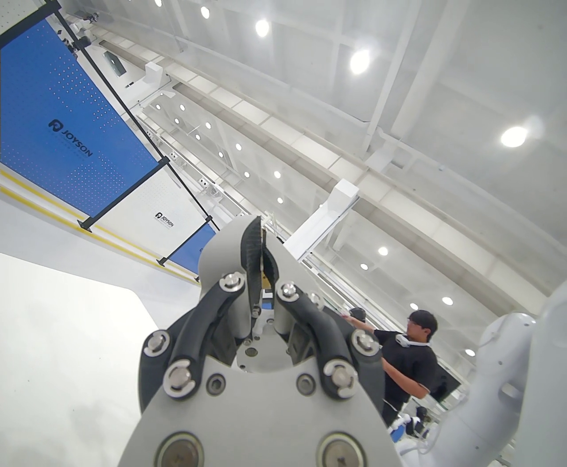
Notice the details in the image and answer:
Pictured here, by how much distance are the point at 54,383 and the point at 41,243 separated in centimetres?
166.4

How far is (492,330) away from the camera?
1.113ft

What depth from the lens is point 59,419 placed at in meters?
0.24

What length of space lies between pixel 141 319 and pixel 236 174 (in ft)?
31.02

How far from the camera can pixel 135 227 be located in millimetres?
2603

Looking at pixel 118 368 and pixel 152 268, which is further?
pixel 152 268

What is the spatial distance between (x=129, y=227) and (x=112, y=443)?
2731mm

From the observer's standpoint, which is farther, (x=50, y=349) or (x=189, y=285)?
(x=189, y=285)

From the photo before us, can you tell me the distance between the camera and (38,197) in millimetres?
1632

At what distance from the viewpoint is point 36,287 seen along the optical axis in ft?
1.19

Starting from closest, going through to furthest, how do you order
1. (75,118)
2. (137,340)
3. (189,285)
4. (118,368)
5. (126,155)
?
(118,368)
(137,340)
(75,118)
(126,155)
(189,285)

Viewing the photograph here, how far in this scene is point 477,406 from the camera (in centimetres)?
30.5

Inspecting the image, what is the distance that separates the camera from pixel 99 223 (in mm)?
2220

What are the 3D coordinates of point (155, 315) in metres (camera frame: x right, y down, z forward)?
(-1.091, 0.769, 2.011)

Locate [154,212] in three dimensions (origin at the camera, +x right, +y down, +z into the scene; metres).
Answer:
(-1.438, -0.299, 2.657)

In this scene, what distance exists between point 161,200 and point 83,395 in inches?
103.47

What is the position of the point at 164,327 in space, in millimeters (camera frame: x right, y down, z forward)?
(-988, 876, 1983)

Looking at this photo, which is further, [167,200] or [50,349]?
[167,200]

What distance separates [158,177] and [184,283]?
196.2 cm

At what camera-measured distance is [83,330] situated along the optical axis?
0.39 m

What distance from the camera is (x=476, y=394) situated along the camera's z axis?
31.5cm

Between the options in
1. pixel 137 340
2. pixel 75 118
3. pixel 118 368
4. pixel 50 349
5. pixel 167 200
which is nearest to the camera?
pixel 50 349

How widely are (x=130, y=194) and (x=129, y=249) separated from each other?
0.76 metres
